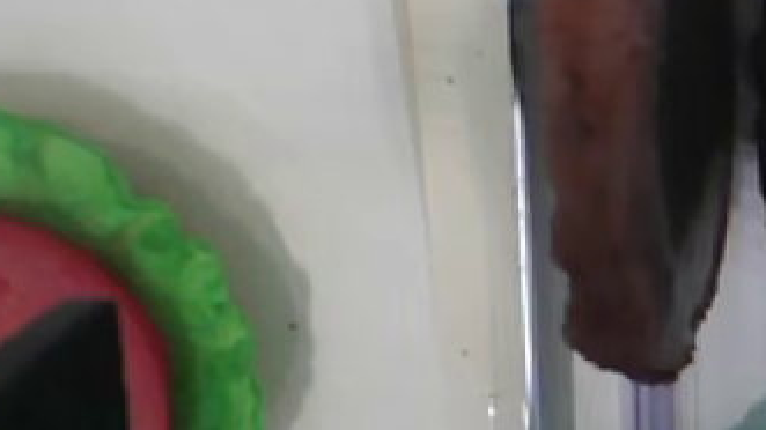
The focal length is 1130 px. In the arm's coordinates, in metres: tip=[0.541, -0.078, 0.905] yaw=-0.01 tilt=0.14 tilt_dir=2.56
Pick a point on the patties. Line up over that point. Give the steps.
Patties: pixel (637, 109)
Going straight down, the gripper lands at: (517, 92)
Gap right in the picture ≈ 0.020 m
Gap up in the picture ≈ 0.020 m
Picture right, in the arm's axes = (cos(yaw), sin(yaw)) = (cos(-0.01), sin(-0.01)) = (1.000, -0.010)
Picture up, in the arm's axes = (-sin(yaw), cos(yaw)) = (0.010, 1.000)
Move = gap right · picture right + gap up · picture up = 0.020 · (1.000, -0.010) + 0.020 · (0.010, 1.000) = (0.020, 0.020) m
Goal = tip + move = (0.541, -0.078) + (0.020, 0.020) = (0.561, -0.058) m
Length of the move = √(0.020² + 0.020²) = 0.028 m
Lined up before moving (within 0.02 m)? 0.028 ≥ 0.02, so no
